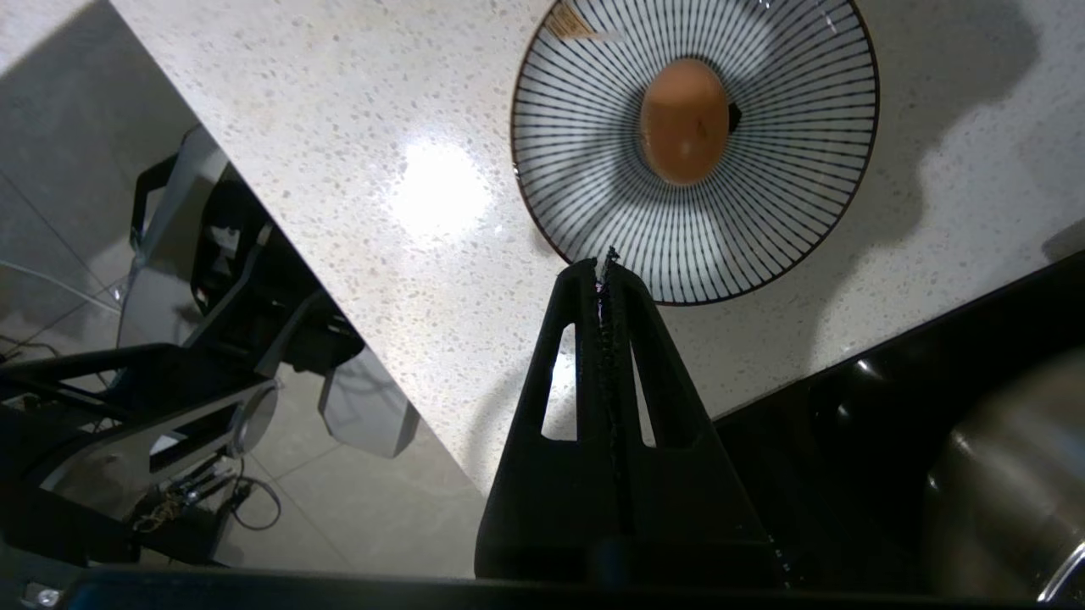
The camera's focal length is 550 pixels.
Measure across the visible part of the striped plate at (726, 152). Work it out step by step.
Real span ≈ 18.5 cm
Edges: (513, 152), (870, 152)
Apparent span = 870 - 513 = 357 px
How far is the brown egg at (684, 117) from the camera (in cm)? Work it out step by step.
Real span ≈ 5.9 cm
Edges: (684, 58), (684, 185)
Apparent span = 185 - 58 = 127 px
Distance = focal length · real span / apparent span = 550 · 5.9 / 127 = 25.6 cm
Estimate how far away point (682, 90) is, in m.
0.258
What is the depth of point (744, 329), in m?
0.352
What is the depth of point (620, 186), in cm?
31.1
